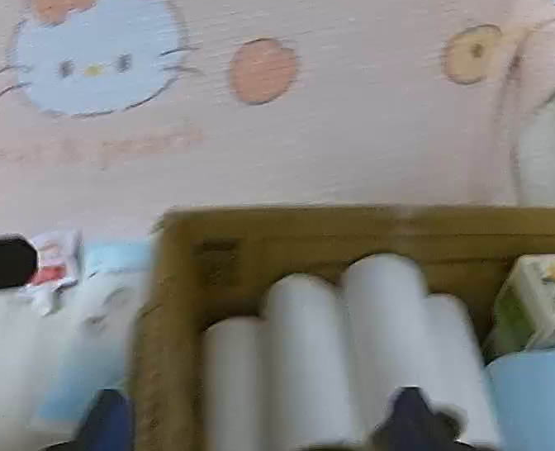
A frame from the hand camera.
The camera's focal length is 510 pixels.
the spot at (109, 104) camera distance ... 465 mm
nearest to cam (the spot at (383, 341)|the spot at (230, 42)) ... The spot at (383, 341)
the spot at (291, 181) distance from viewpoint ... 493 mm
